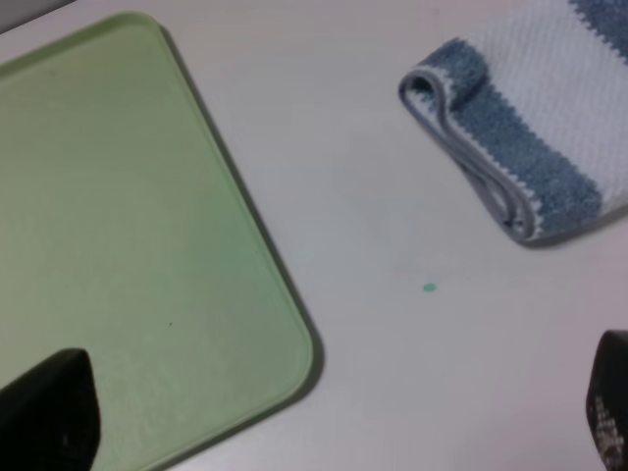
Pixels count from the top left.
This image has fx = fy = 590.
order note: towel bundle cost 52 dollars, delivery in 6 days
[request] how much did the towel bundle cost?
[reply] 52 dollars
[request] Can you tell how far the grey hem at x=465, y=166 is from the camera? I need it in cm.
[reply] Somewhere near 42.8 cm.
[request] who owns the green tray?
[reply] can't tell from the photo
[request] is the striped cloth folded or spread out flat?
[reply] it's folded over, with the layers showing at its edge.
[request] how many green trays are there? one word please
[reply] one
